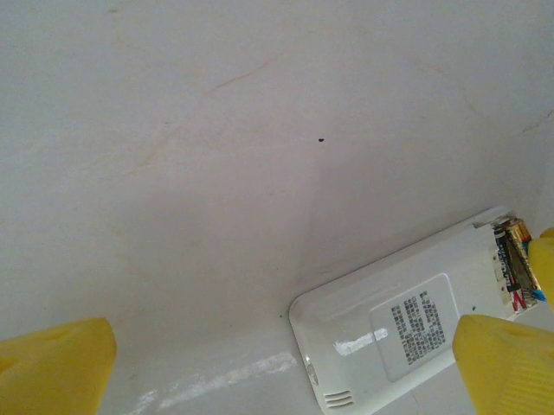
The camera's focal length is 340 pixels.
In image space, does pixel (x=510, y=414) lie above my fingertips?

no

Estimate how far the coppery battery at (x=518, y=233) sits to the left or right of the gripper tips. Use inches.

4.5 inches right

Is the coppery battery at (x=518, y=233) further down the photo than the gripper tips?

no

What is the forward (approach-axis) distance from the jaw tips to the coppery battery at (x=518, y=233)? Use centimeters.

7.3 centimeters

